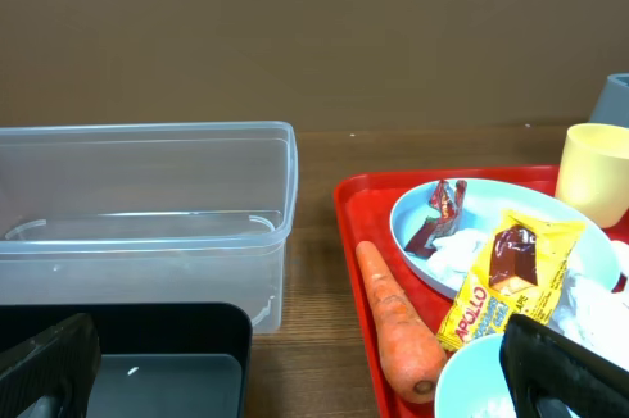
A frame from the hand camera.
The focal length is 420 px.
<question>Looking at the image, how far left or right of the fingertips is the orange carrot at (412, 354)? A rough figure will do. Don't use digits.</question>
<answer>Six centimetres right.</answer>
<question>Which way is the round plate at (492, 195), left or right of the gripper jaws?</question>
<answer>Right.</answer>
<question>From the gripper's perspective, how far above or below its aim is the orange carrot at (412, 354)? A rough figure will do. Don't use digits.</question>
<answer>Twelve centimetres down.</answer>
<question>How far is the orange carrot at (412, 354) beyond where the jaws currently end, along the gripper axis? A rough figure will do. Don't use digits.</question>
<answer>Ten centimetres.</answer>
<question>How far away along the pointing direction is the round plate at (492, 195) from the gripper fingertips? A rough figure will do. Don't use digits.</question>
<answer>Thirty-two centimetres.</answer>
